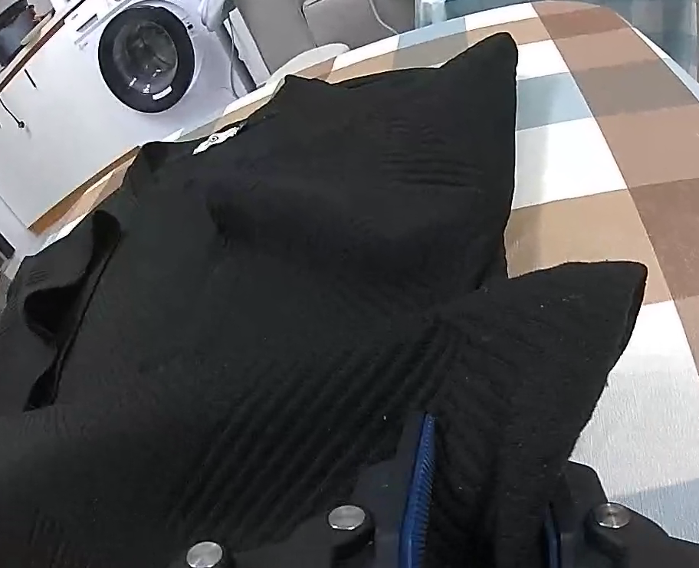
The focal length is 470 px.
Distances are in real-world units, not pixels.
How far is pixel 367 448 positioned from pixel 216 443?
5.7 cm

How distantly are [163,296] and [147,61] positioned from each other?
2076mm

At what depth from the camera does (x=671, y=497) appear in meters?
0.098

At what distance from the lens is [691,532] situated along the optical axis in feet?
0.291

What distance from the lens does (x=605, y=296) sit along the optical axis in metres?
0.119

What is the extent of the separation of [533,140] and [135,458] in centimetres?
24.2

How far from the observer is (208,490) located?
0.151 metres

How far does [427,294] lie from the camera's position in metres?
0.183

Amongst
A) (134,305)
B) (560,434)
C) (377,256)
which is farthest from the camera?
(134,305)

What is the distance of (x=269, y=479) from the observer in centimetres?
14.2

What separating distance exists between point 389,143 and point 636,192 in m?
0.133

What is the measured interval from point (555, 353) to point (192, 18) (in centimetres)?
212.2

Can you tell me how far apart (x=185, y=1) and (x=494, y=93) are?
198.5 cm

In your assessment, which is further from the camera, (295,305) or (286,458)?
(295,305)

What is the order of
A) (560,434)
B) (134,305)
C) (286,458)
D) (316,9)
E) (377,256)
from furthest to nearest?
(316,9) → (134,305) → (377,256) → (286,458) → (560,434)

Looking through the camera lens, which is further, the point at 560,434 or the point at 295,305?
the point at 295,305

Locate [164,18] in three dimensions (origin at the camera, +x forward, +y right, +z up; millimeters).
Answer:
(1654, -853, 1098)

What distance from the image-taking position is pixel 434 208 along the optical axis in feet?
0.663

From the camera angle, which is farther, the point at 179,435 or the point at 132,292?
the point at 132,292

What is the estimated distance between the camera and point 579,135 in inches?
8.40

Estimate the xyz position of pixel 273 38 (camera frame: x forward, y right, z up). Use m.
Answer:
(1.625, -0.343, 0.932)

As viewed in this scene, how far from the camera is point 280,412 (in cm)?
15.0

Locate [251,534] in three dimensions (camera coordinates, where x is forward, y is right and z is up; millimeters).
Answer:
(137, -36, -80)
